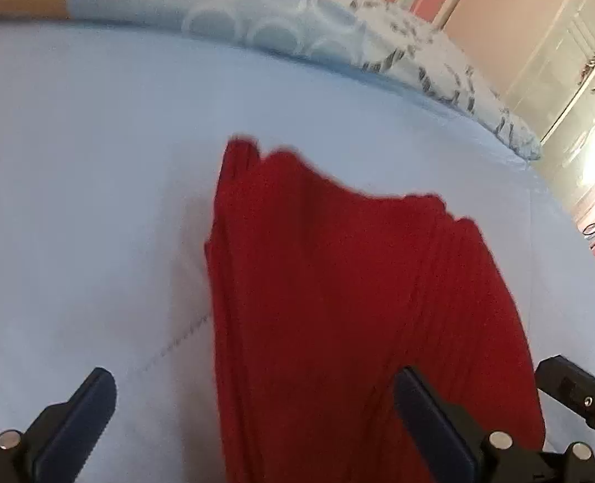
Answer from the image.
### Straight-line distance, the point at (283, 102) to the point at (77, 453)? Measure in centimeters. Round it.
The point at (283, 102) and the point at (77, 453) are 39 cm apart.

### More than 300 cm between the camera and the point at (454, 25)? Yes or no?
No

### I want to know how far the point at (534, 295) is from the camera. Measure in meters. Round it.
Seen from the camera, the point at (534, 295) lies at a depth of 0.37 m.

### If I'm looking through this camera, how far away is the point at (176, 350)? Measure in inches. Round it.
The range from the camera to the point at (176, 350) is 6 in.

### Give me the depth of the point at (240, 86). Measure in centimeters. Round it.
In this image, the depth of the point at (240, 86) is roughly 37 cm.

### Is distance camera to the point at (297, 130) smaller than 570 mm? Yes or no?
Yes

